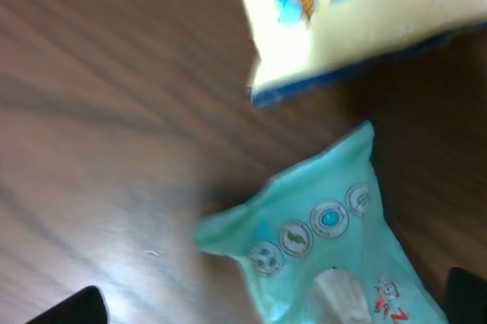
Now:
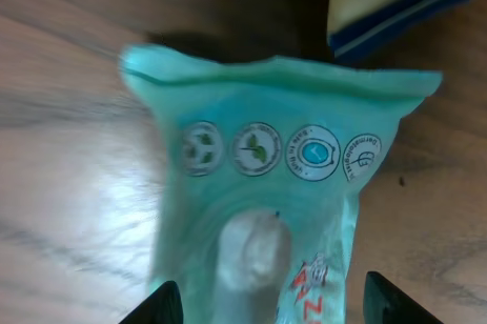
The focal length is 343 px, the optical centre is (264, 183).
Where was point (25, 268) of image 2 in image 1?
out of view
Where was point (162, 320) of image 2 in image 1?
on the gripper
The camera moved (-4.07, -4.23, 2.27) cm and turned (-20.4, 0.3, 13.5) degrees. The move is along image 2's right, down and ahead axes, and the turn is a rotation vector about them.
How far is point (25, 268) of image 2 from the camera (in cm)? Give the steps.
In image 1: out of view, so can't triangulate
Depth by eye: about 11.9 cm
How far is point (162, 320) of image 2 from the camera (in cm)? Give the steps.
In image 1: it moves with the camera, so can't triangulate
Depth by eye: about 8.1 cm
